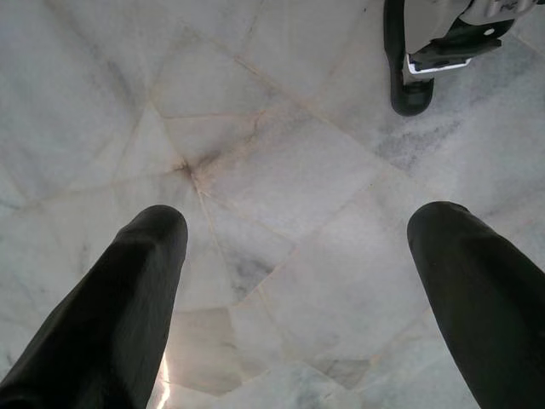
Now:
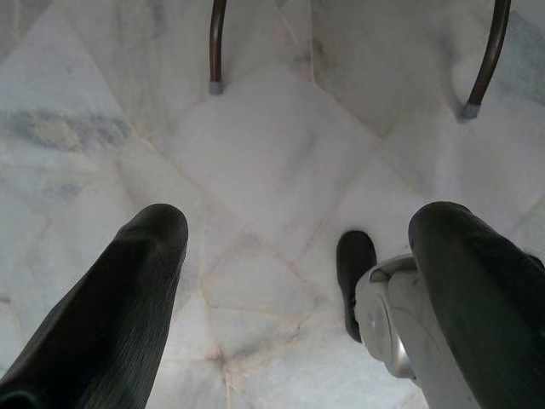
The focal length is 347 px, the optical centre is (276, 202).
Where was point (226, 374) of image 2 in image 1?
[195, 182]
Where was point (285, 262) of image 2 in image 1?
[230, 55]
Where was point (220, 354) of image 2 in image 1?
[186, 163]
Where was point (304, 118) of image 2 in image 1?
out of view
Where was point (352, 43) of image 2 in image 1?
out of view
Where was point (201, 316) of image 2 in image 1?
[158, 129]
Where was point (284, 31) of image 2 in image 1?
out of view
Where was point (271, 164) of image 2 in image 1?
out of view
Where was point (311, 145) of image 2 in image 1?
out of view
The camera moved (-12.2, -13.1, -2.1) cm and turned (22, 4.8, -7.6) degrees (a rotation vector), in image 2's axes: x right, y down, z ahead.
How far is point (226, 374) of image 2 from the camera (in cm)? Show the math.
Match in image 1: (195, 182)
Lens distortion: small
Corrected for the turn = (195, 182) rotated by (-22, -4.8, 7.6) degrees = (153, 307)
Shift in x = 153 - 226 = -73 px
Pixels from centre = 153 - 276 = -123 px
Depth = (focal length * move right - pixels from centre * move ahead) / shift = (347 * (-12.2) - (-123) * (-2.1)) / (-73) = (-4233.4 - 258.3) / (-73) = -4491.7 / (-73) = 61.5 cm
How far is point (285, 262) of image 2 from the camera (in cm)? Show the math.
Match in image 1: (230, 55)
Lens distortion: small
Corrected for the turn = (230, 55) rotated by (-22, -4.8, 7.6) degrees = (215, 189)
Shift in y = 189 - 262 = -73 px
Pixels from centre = 189 - 202 = -13 px
Depth = (focal length * move down - pixels from centre * move ahead) / shift = (347 * (-13.1) - (-13) * (-2.1)) / (-73) = (-4545.7 - 27.3) / (-73) = -4573 / (-73) = 62.6 cm
